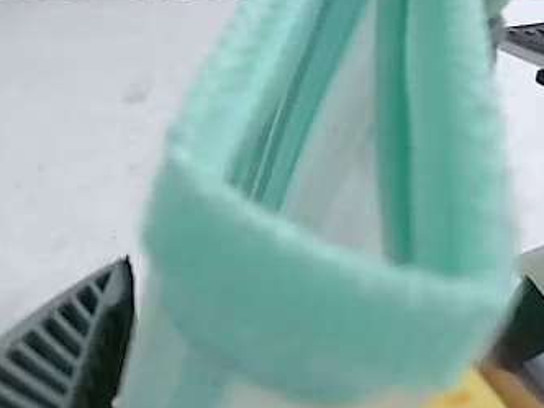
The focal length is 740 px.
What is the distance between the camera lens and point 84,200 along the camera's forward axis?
1.067 ft

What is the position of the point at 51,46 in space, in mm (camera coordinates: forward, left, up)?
(391, 119, 85)

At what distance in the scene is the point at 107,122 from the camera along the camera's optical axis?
36.2 centimetres

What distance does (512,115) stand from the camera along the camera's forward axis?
0.462 metres

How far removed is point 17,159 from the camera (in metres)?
0.328

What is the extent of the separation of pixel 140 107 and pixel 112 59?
0.041 m

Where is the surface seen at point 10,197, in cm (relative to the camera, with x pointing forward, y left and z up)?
(31.4, 11.3, 0.2)

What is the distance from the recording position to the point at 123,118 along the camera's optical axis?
36.7 centimetres

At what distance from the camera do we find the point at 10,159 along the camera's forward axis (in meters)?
0.327

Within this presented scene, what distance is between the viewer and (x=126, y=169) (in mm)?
346

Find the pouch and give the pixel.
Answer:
[348,167]

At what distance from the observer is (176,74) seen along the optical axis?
1.326 feet
